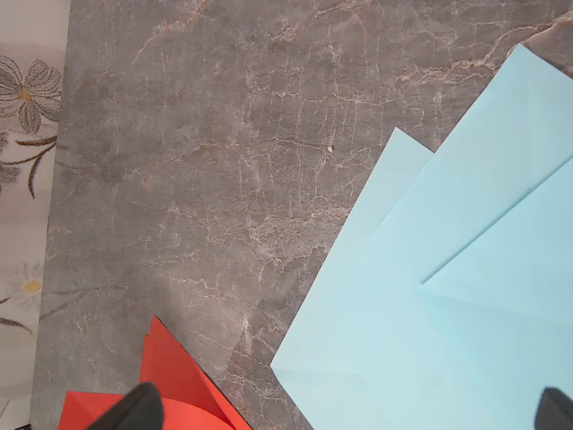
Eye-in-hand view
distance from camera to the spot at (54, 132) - 25.7 inches
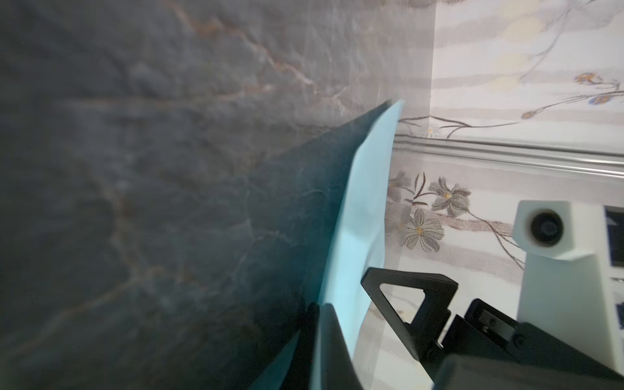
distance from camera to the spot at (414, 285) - 7.0 inches
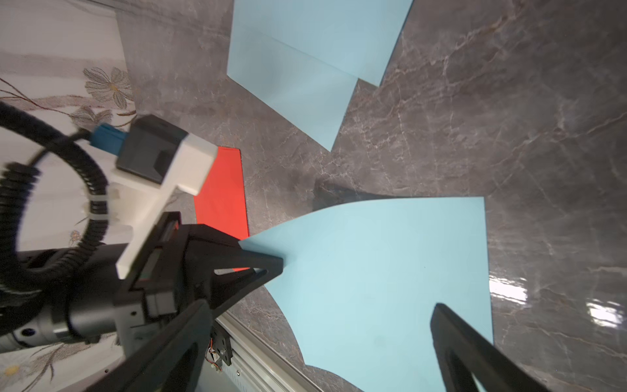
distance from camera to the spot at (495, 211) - 5.1 inches
